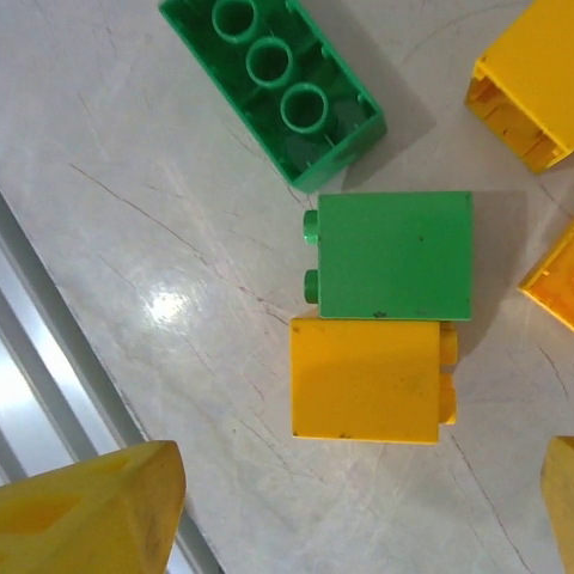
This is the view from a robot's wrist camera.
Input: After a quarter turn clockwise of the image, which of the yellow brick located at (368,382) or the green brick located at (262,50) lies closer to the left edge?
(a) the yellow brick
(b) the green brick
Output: (a) the yellow brick
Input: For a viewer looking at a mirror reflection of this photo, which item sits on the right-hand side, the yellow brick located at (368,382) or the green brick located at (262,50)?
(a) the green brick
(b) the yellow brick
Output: (a) the green brick
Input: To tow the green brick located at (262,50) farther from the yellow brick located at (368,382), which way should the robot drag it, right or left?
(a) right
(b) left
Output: (b) left
